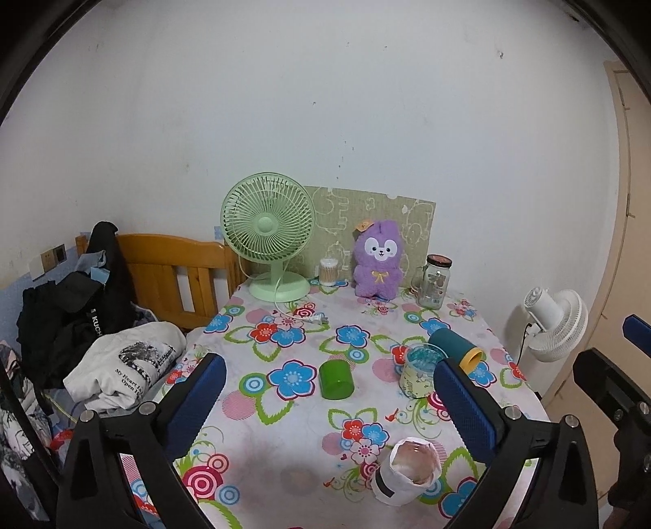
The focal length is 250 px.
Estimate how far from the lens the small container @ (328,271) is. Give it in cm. 74.3 cm
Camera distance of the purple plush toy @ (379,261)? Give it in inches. 26.4 in
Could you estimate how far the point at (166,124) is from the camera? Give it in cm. 59.4 cm
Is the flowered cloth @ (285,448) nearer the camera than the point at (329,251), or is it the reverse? the flowered cloth @ (285,448)
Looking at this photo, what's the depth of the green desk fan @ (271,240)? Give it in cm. 54.3 cm
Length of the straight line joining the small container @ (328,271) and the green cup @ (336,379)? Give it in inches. 16.9 in
